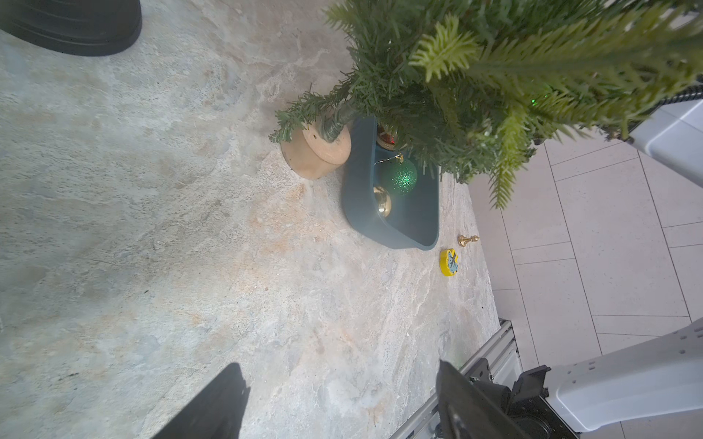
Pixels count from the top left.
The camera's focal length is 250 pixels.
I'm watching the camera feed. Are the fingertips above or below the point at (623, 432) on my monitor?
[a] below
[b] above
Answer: [b]
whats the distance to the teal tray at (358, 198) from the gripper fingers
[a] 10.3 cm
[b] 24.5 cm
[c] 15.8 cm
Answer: [b]
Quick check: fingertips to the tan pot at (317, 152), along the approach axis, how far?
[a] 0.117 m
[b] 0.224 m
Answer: [b]
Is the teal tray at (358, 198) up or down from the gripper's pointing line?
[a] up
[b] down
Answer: [b]
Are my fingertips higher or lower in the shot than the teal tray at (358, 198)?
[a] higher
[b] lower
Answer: [b]
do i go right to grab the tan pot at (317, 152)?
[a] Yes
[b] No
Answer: [b]
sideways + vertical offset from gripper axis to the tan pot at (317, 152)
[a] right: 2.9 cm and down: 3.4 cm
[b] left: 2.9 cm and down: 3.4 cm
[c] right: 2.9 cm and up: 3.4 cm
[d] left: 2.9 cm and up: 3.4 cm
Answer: [d]
